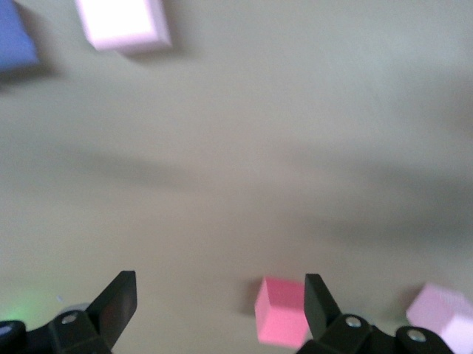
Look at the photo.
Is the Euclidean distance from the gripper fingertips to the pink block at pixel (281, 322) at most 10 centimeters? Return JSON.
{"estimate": false}

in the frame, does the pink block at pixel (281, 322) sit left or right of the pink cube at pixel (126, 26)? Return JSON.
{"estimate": "right"}

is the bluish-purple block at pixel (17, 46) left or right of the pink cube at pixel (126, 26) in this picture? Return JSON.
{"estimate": "left"}

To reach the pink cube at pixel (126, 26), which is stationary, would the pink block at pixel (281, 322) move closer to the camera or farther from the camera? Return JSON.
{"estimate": "closer"}

